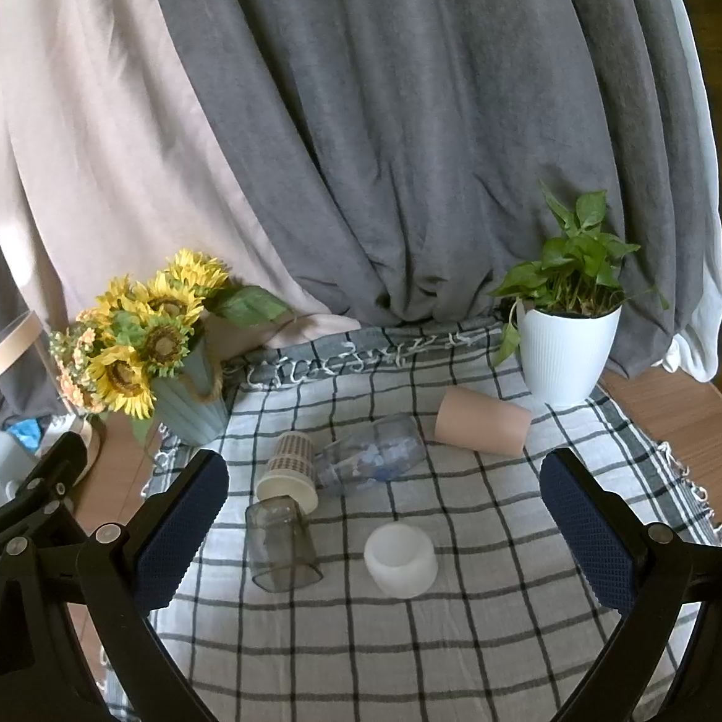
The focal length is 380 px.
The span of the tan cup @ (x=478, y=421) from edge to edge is 2.4 inches.
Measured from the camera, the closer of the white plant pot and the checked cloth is the checked cloth.
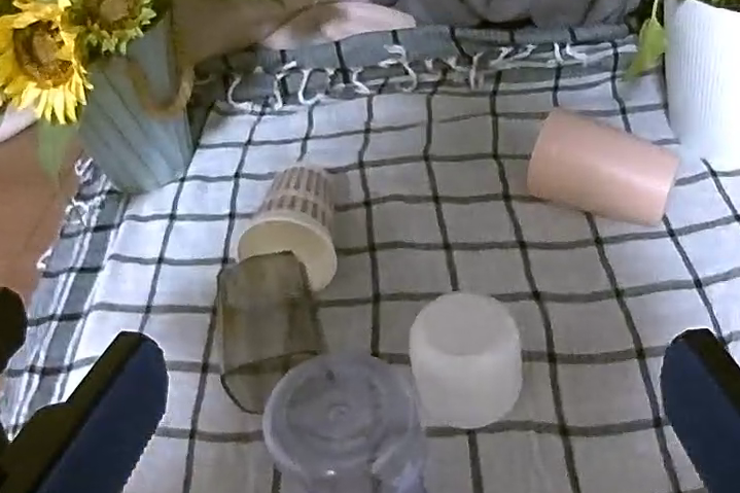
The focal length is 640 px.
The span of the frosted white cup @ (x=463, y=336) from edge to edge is 2.4 inches.
